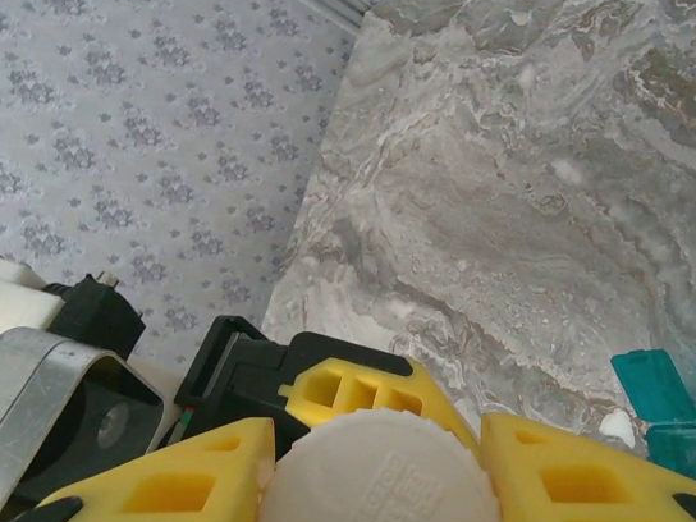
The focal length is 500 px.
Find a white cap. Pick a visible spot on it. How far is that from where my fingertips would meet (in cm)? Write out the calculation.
Where the fingertips would meet: at (375, 441), depth ≈ 9.3 cm
White cap: at (378, 485), depth ≈ 7.5 cm
Ahead = object depth - fingertip depth = 7.5 - 9.3 = -1.8 cm
Right of the fingertips ≈ 0.0 cm
Down from the fingertips ≈ 0.0 cm
Distance = sqrt(ahead^2 + right^2 + down^2) = sqrt((-1.8)^2 + 0.0^2 + 0.0^2) = 1.8 cm
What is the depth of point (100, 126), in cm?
63.6
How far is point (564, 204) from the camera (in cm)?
36.1
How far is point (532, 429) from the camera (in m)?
0.082
